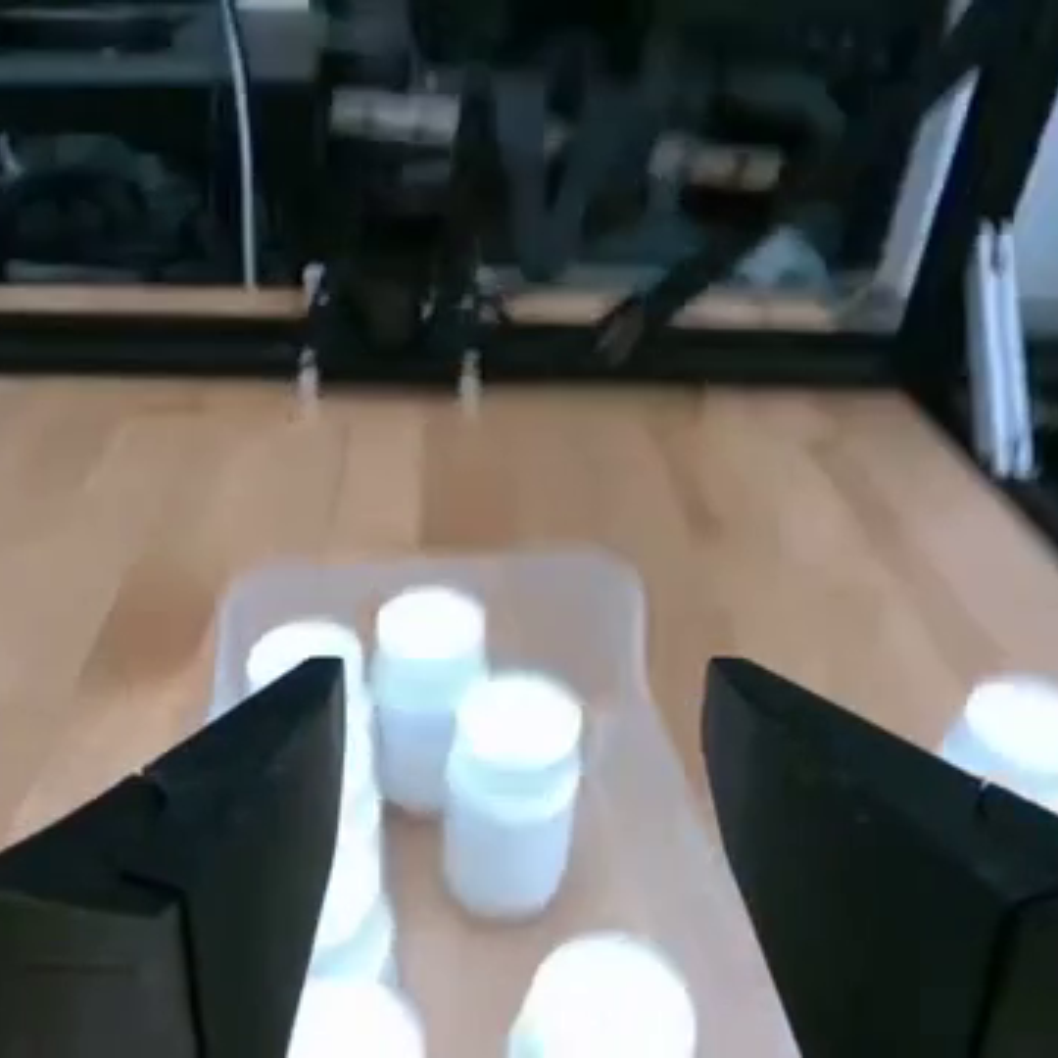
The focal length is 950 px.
Query: What does the bottle located at <515, 718> measure across (centimetres)? Reply in plain English.
Result: The bottle located at <515, 718> is approximately 3.8 centimeters in width.
Query: If I'm looking through this camera, how far away is the bottle located at <515, 718> (centimetres)? Reply in plain English.
Result: Relative to the camera, the bottle located at <515, 718> sits at a depth of 28.4 centimeters.
Query: Can u tell how long the bottle located at <515, 718> is
I need it in centimetres. Reply in plain English.
Result: At full length, the bottle located at <515, 718> measures close to 8.0 centimeters.
